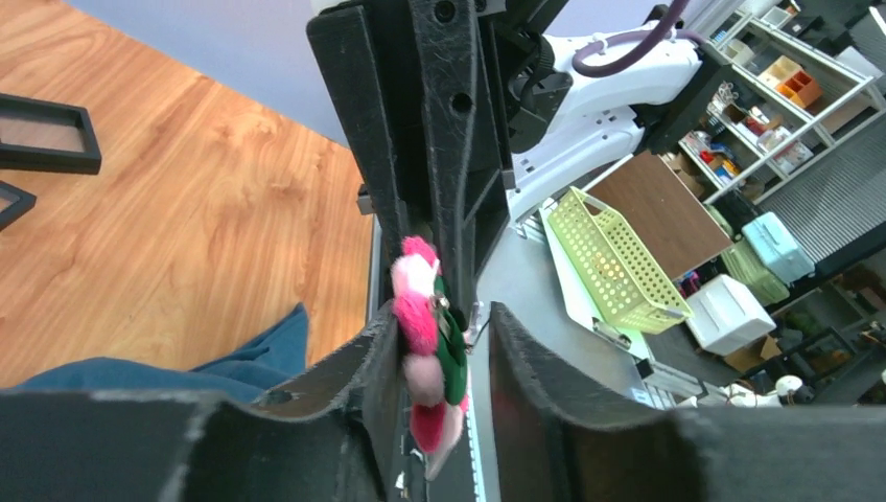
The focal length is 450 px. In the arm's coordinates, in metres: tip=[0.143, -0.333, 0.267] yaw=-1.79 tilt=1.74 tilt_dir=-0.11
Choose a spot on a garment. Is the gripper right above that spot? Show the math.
Garment: at (109, 373)
Spot straight below the gripper: (447, 308)
Offset right in the image ≈ -0.100 m
Offset up in the image ≈ 0.032 m (measured parallel to the ground, though from here the point appears below the landing spot)
Image right, in the arm's axes = (cos(yaw), sin(yaw)) = (cos(-1.79), sin(-1.79)) = (-0.217, -0.976)
Image up, in the arm's axes = (-sin(yaw), cos(yaw)) = (0.976, -0.217)
Move = offset right × image right + offset up × image up = -0.100 × (-0.217, -0.976) + 0.032 × (0.976, -0.217) = (0.053, 0.091) m
Goal = tip + move = (0.143, -0.333) + (0.053, 0.091) = (0.196, -0.242) m
Distance to move = √(0.053² + 0.091²) = 0.105 m
Lined up (within 0.02 m)? 0.105 ≥ 0.02, so no
